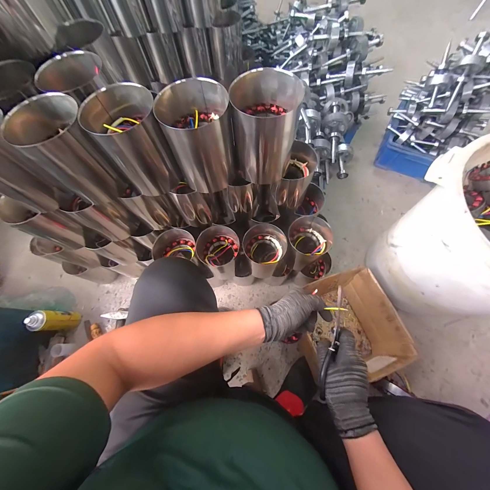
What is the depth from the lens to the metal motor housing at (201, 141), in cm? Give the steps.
Edges: (190, 78), (202, 193)
True size parallel to the image plane ~ 23.5 cm
Size in pixels = sqrt((202 - 190)**2 + (193 - 78)**2) = 116 px
Focal length ~ 210 px
Distance = focal length * true size / size in pixels = 210 * 23.5 / 116 = 42.5 cm
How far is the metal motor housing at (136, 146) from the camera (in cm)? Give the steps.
Edges: (94, 92), (177, 186)
True size parallel to the image plane ~ 26.1 cm
Size in pixels = sqrt((177 - 94)**2 + (186 - 92)**2) = 125 px
Distance = focal length * true size / size in pixels = 210 * 26.1 / 125 = 43.8 cm
